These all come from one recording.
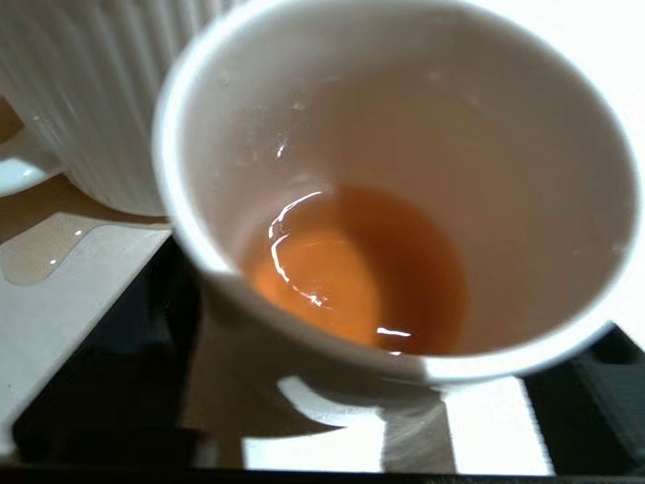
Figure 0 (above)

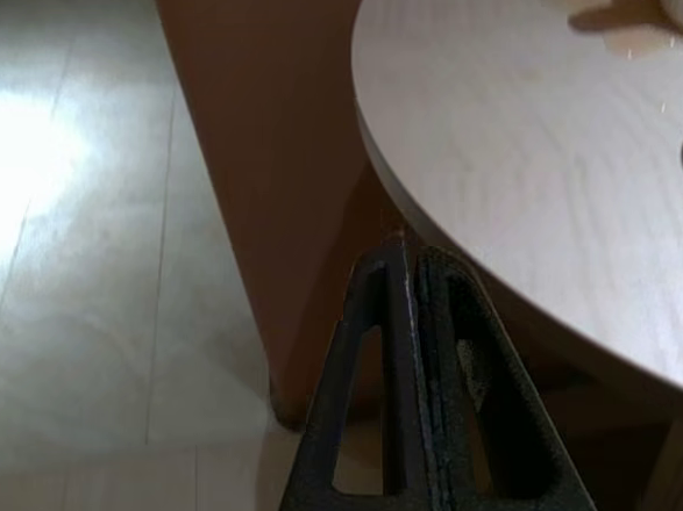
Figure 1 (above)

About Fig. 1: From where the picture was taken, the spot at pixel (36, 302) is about 1424 mm away.
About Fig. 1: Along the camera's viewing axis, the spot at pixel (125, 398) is 1246 mm out.
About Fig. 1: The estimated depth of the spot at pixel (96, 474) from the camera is 1153 mm.
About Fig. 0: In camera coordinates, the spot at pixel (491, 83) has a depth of 120 mm.
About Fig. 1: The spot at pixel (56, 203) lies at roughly 1622 mm from the camera.
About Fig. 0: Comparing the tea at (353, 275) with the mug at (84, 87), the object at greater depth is the tea.
